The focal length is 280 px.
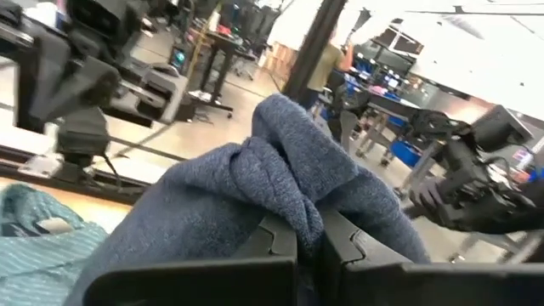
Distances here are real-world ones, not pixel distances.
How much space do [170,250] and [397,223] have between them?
8.3 centimetres

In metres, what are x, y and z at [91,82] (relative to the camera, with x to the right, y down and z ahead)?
(-0.173, -0.070, 0.259)

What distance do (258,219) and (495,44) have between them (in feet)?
18.240

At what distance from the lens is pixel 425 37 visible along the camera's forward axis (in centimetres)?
461.9

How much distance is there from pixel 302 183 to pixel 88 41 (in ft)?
0.958

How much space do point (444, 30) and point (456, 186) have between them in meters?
5.150

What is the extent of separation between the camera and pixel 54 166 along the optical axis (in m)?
0.591

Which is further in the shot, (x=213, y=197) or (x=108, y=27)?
(x=108, y=27)

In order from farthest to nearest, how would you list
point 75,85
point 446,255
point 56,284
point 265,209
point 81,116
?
point 446,255 → point 81,116 → point 56,284 → point 75,85 → point 265,209

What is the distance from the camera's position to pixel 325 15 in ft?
1.620

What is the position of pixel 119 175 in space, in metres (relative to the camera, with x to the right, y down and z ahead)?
(-0.366, 0.047, 0.649)

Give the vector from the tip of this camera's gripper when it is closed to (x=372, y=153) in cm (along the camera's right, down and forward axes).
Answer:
(186.7, -6.4, 512.2)

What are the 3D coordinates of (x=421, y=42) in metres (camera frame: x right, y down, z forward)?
(2.510, -1.925, 4.658)

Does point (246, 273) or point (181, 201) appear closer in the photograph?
point (246, 273)

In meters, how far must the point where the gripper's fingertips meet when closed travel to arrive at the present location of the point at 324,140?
0.030

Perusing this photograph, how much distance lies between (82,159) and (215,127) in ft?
10.157

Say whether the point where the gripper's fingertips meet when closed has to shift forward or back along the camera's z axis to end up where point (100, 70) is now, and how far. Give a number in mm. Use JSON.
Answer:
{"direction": "forward", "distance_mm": 153}

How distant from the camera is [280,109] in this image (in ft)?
0.335

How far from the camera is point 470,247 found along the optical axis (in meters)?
3.132

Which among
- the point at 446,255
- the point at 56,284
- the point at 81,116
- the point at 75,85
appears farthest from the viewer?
the point at 446,255

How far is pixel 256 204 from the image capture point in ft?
0.298

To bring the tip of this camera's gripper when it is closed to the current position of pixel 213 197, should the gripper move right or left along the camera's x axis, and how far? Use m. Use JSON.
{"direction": "left", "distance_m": 0.032}

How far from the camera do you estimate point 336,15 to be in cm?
49.3

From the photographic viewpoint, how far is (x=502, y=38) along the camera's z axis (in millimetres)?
4110

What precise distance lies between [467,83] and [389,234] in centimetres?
545.2

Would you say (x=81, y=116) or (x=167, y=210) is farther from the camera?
(x=81, y=116)

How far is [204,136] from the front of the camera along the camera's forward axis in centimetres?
328.6
